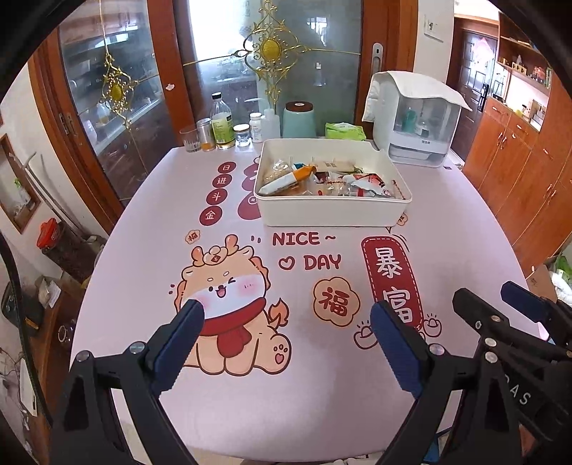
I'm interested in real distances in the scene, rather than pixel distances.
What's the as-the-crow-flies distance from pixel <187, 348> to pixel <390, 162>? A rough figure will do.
About 526 millimeters.
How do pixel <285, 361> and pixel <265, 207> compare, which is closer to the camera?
Pixel <285, 361>.
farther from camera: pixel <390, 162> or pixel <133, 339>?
Pixel <390, 162>.
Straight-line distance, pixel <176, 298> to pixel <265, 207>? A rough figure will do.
About 234 millimeters.
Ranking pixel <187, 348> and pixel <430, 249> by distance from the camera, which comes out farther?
Pixel <430, 249>.
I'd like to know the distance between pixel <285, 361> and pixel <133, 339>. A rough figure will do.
About 274 millimeters.
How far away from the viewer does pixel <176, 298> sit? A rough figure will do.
About 354 millimeters.
